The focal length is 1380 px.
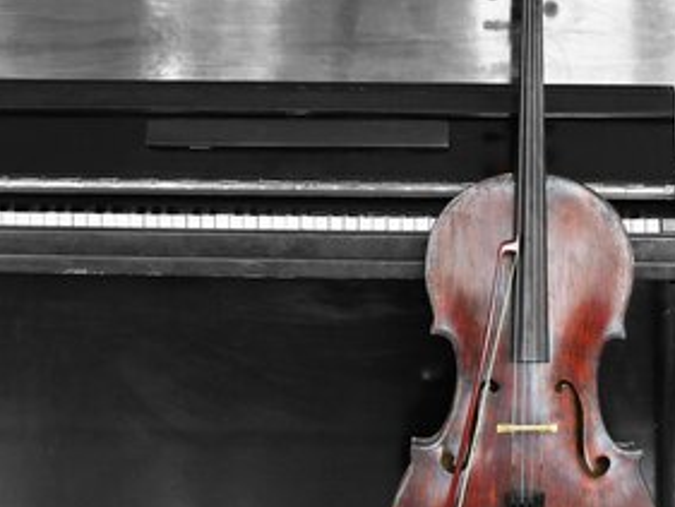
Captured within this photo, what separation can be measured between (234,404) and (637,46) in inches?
41.8

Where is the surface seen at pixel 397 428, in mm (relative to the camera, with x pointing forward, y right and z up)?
(2721, 119, -344)

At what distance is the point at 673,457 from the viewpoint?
269 centimetres

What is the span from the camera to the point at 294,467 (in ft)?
9.03

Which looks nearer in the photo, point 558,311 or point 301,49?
point 558,311

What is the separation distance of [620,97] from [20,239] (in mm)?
1130

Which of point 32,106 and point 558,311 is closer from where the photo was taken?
point 558,311

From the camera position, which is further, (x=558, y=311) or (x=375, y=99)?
(x=375, y=99)

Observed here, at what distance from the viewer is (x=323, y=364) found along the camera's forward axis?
107 inches

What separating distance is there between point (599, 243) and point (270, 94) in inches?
30.2

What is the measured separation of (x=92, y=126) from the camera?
2572 mm

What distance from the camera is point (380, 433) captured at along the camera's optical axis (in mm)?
2727

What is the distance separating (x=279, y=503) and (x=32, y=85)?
3.12 feet

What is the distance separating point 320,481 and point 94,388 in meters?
0.49

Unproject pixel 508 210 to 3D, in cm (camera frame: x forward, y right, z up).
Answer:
(215, 27, 7)

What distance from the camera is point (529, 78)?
2245mm

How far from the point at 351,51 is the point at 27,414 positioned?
3.18 feet

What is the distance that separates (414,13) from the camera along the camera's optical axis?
2692mm

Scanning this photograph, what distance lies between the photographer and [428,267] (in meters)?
2.16

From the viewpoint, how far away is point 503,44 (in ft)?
8.77

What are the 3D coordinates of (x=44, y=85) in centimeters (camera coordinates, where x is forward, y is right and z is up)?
(267, -56, 32)
